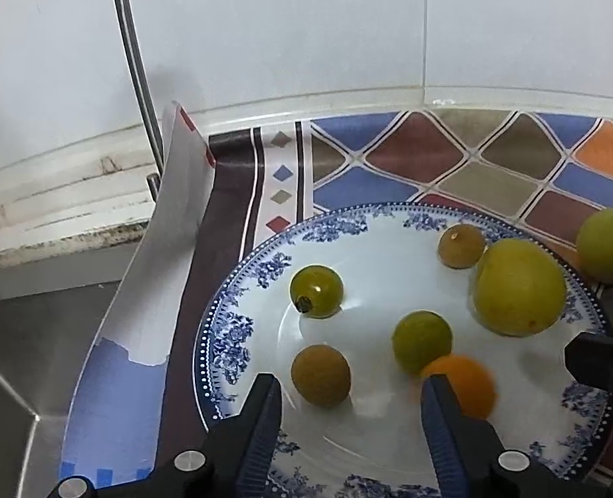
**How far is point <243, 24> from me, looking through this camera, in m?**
About 0.310 m.

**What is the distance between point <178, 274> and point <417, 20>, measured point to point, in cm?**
About 28.8 cm.

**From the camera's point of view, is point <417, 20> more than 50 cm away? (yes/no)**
No.

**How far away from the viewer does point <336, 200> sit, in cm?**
About 31.6 cm.

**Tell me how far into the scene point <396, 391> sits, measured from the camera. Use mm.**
About 178 mm.

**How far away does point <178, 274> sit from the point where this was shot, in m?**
About 0.265 m.

